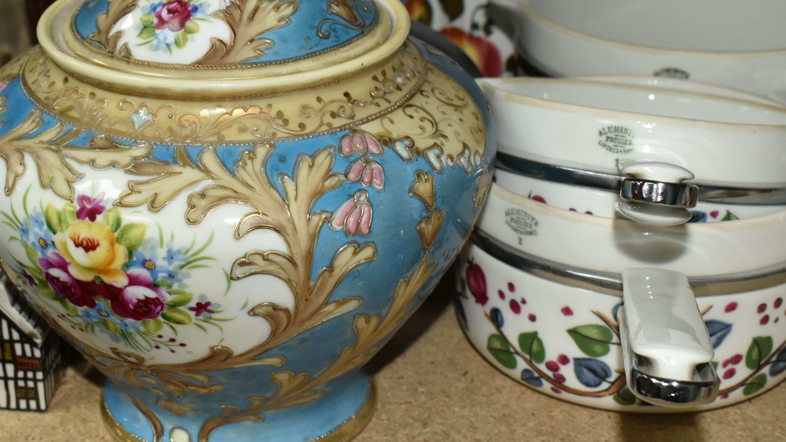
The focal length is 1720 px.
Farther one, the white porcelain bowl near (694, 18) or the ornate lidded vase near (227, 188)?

the white porcelain bowl

